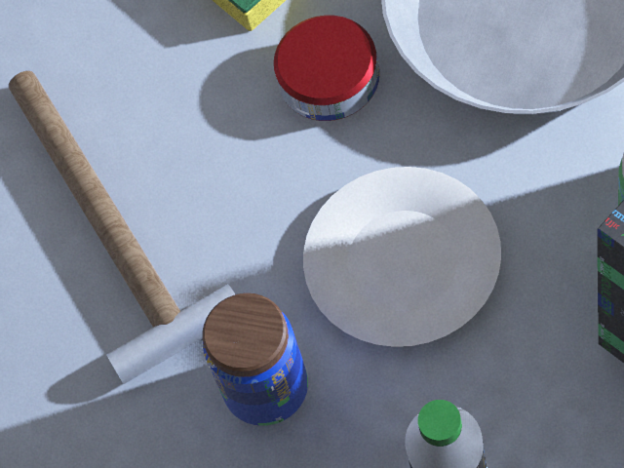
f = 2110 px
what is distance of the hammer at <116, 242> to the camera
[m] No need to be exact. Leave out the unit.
1.7

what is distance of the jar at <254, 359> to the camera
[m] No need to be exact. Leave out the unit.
1.5

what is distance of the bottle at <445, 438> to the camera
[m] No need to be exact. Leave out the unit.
1.5

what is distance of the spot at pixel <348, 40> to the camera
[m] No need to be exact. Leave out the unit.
1.7

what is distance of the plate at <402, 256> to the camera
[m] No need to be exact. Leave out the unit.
1.7

